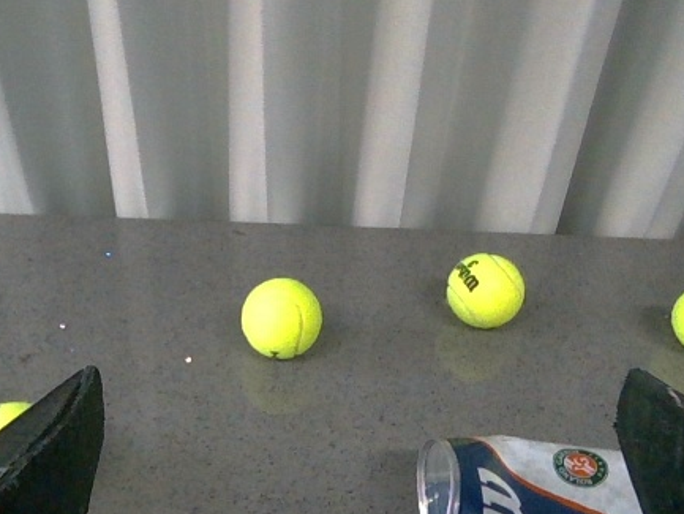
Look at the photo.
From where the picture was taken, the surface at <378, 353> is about 55.4 cm away.
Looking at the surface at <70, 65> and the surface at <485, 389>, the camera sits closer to the surface at <485, 389>.
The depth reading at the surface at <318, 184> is 73.9 cm.
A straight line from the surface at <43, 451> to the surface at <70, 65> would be 67.0 cm long.
